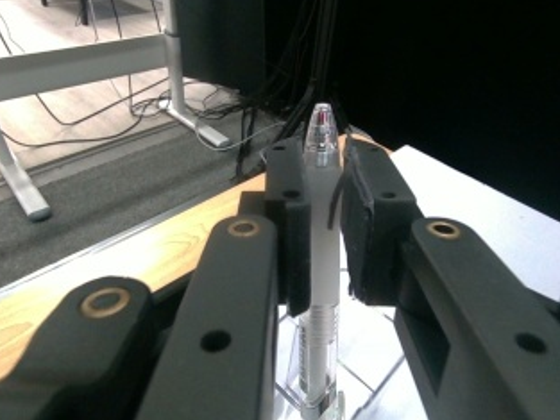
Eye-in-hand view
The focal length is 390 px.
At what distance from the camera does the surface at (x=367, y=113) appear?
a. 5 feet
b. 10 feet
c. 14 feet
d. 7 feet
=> a
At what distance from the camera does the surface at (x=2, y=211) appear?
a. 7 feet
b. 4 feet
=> b
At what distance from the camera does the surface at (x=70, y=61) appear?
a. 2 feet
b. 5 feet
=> b
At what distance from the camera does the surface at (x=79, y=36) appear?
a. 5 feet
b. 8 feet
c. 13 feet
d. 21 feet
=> b
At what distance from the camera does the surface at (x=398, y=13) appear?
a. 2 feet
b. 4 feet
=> b
